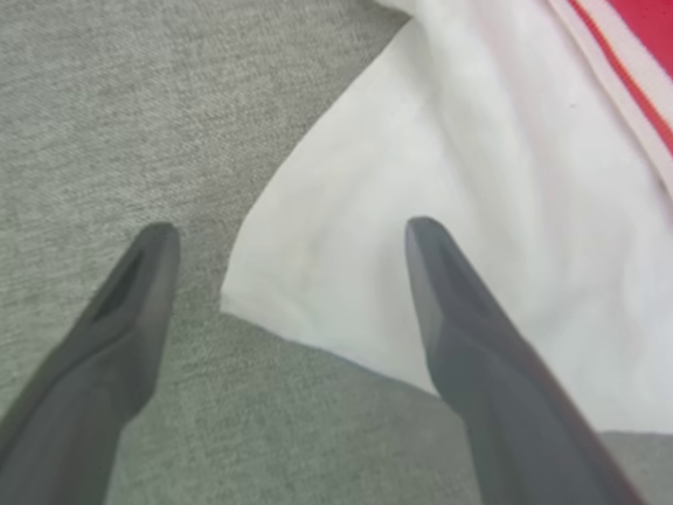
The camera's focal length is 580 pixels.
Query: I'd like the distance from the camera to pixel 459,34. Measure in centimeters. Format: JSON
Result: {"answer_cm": 11.9}
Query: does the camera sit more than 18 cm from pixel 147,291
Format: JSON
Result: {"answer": false}
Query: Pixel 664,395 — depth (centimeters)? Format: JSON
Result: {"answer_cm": 13.4}
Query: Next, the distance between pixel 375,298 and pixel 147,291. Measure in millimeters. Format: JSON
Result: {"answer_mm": 52}
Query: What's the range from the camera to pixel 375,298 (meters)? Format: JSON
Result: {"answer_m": 0.124}
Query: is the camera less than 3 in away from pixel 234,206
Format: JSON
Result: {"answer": false}
